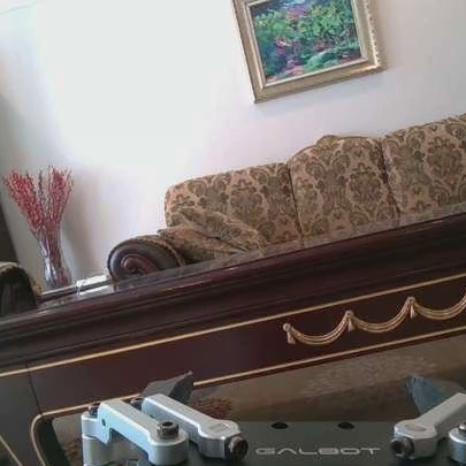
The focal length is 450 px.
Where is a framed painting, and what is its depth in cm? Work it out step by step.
Pixel: (302, 43)
Endpoints: (245, 51), (373, 22)
Span in pixels = sqrt((373 - 245)^2 + (51 - 22)^2) = 131 px
Real span: about 77.7 cm
Depth = focal length * real span / span in pixels = 450 * 77.7 / 131 = 266.9 cm
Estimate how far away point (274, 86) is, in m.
2.741
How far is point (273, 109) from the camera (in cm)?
276.8
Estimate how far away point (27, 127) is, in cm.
287.7
